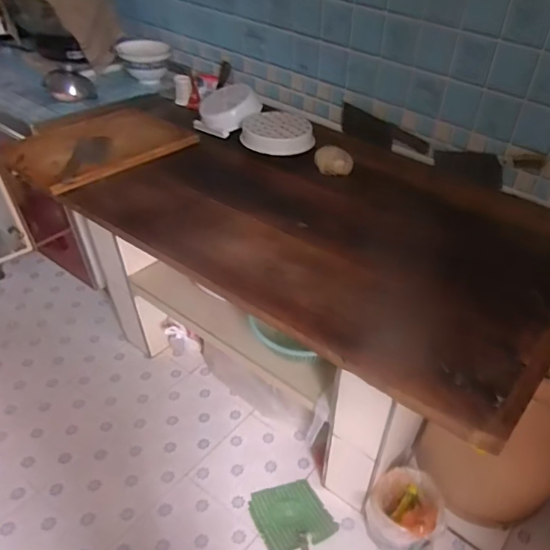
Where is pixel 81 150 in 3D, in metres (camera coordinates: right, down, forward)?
(-0.517, -0.320, 1.415)

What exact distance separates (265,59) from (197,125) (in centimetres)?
30.1

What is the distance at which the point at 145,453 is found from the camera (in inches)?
54.60

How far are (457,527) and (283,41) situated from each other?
1491 mm

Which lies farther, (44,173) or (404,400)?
(44,173)

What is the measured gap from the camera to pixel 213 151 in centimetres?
139.2

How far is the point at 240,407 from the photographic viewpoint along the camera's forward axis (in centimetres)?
151.4

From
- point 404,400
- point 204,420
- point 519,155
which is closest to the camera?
point 404,400

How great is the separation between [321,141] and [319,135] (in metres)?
0.025

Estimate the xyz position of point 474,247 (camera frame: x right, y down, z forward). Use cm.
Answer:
(47.1, -6.1, 106.1)

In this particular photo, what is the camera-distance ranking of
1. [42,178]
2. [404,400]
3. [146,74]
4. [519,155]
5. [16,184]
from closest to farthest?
[404,400] < [519,155] < [42,178] < [146,74] < [16,184]

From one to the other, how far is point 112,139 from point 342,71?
679mm

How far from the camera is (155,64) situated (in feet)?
5.923

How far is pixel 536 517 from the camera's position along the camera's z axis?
1.190 meters

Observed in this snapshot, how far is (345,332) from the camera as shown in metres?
0.833

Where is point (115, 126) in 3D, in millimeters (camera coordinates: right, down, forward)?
(-449, -411, 1498)

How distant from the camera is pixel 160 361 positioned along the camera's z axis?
1.683m

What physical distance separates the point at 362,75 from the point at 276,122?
26.6 centimetres

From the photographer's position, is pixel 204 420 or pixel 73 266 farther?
pixel 73 266

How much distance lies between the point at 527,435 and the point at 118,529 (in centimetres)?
113.5

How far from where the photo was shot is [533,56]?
1.037 m

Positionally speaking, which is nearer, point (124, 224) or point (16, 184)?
point (124, 224)

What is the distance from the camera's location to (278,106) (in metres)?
1.584
